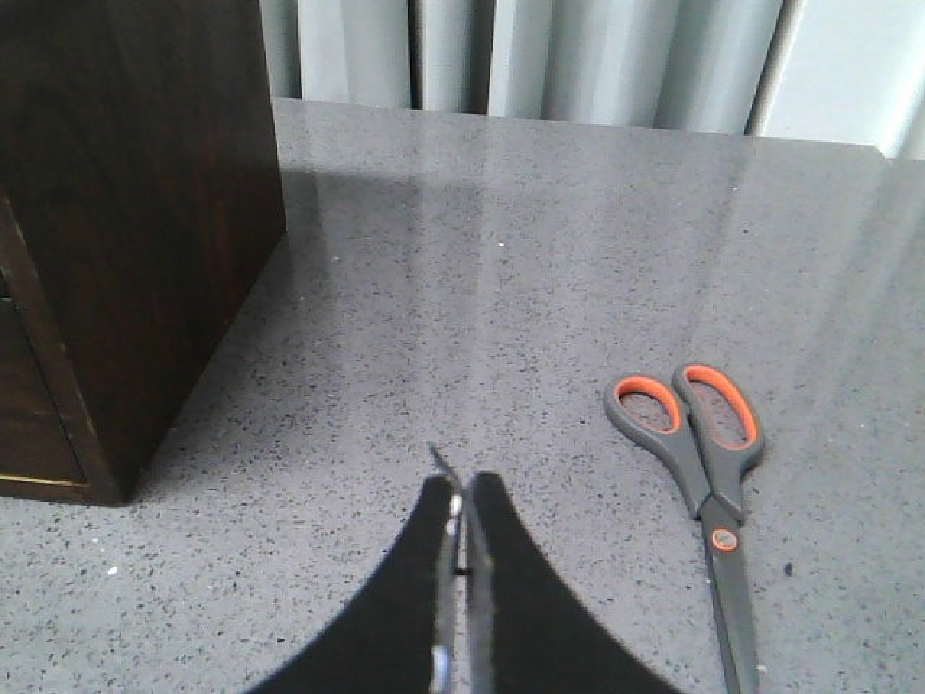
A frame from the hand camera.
[request] Suppose the gripper slides to the right. Is it moving toward the scissors located at (708, 466)?
(A) No
(B) Yes
[reply] B
[request] Keeping the drawer located at (36, 451) where it is, which way must the scissors located at (708, 466) be moved to reach it, right or left?
(A) right
(B) left
[reply] B
